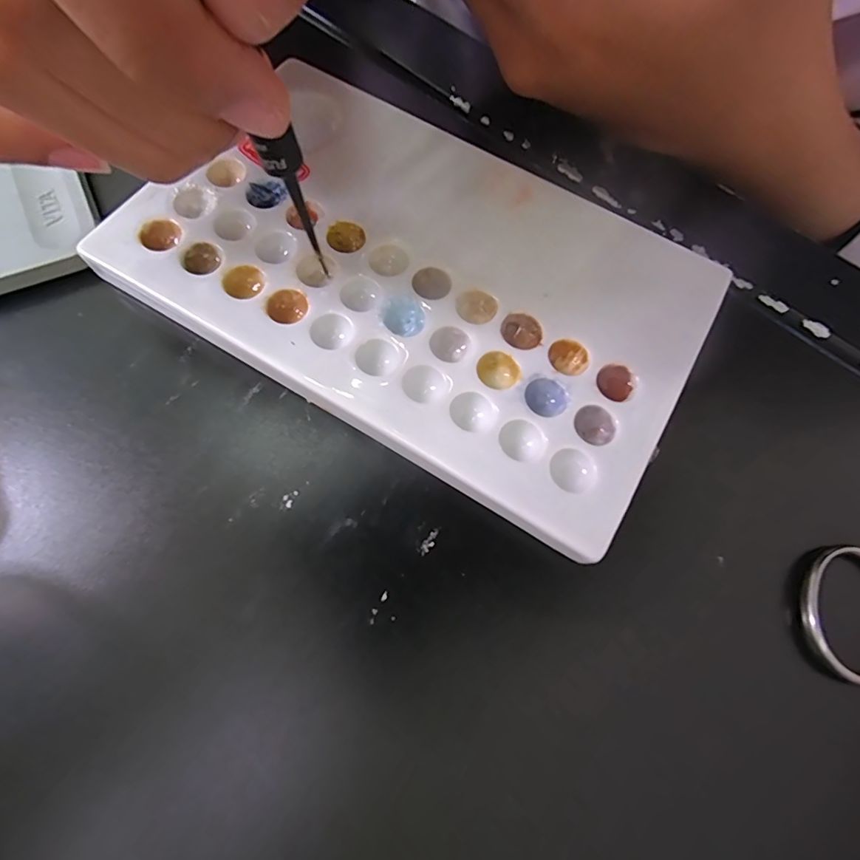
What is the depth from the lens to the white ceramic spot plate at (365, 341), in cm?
12.3
